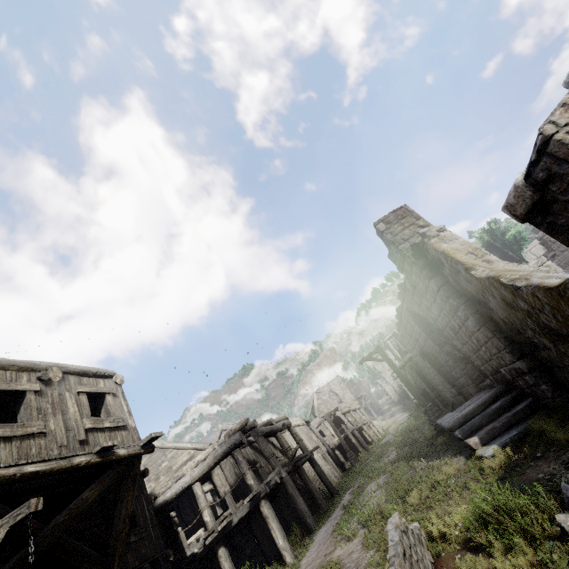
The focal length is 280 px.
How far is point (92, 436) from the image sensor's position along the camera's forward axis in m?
8.14

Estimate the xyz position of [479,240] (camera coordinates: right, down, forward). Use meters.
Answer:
(23.94, -5.40, 34.91)

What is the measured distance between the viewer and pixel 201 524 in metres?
13.9

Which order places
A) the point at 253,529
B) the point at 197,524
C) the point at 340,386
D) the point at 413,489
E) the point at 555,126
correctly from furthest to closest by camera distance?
the point at 340,386 > the point at 197,524 > the point at 253,529 > the point at 413,489 > the point at 555,126

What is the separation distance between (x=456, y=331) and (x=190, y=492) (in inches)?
589

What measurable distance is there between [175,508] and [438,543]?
14.0 metres

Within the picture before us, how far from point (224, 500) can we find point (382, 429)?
41413 millimetres

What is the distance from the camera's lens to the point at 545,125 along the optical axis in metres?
3.25

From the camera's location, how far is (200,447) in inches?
606

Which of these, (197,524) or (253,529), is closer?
(253,529)

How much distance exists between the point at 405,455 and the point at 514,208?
12960mm

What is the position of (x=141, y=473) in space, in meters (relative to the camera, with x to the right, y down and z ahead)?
(-5.66, 7.50, 11.29)

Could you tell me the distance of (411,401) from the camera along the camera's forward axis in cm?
5328

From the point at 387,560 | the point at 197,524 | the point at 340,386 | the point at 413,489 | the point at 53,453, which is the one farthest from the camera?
the point at 340,386

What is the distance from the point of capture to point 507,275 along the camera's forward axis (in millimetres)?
6141

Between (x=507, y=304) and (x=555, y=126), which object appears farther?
(x=507, y=304)

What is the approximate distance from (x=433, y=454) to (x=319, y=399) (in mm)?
28903

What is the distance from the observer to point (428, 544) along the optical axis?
19.0ft

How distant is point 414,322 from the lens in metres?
13.7

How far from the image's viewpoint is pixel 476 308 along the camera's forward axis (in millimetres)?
7785

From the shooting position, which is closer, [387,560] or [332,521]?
[387,560]

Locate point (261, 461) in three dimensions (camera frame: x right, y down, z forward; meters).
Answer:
(-1.35, 10.59, 16.98)

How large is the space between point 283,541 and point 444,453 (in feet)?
21.7
